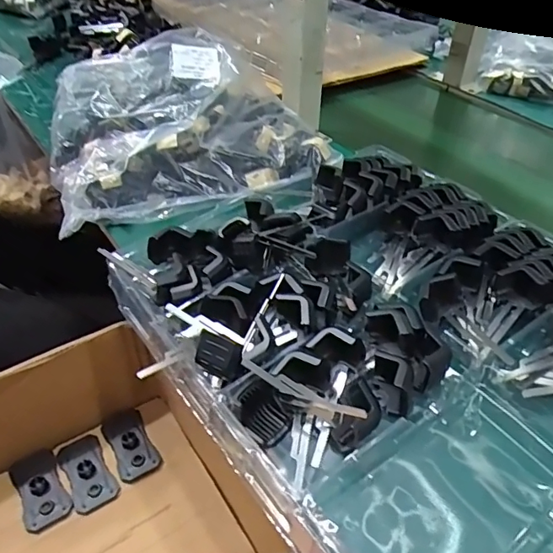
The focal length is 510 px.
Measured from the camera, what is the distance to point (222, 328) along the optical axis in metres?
0.429

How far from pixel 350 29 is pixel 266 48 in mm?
192

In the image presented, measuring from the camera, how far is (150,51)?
0.635 metres

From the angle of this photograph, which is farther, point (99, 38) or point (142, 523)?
point (99, 38)

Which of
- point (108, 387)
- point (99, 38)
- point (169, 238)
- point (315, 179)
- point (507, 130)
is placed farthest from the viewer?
point (99, 38)

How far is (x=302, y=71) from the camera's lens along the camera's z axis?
671 mm

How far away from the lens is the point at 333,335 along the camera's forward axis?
0.391 meters

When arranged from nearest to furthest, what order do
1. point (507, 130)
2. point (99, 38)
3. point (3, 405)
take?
point (3, 405), point (507, 130), point (99, 38)

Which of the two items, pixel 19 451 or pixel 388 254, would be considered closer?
pixel 388 254

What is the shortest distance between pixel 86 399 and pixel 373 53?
0.797 meters

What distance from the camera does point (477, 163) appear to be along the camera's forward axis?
0.814 m

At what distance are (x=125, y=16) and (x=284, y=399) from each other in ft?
3.107

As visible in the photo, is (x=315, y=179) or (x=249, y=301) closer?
(x=249, y=301)

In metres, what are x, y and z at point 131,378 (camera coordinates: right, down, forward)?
(-0.227, 0.160, 0.792)

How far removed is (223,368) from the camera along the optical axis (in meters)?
0.374

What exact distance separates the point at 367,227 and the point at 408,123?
0.424 meters

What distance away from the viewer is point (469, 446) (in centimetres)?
38.5

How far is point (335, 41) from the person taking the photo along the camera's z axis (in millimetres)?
1007

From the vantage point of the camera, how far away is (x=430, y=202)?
1.680 feet

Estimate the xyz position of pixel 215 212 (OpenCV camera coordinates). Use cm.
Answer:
(-6.6, -7.0, 55.0)

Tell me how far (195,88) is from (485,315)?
1.517ft

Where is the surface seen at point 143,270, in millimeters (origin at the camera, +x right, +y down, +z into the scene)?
(-132, -6, 504)

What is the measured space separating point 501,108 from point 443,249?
1.541 ft
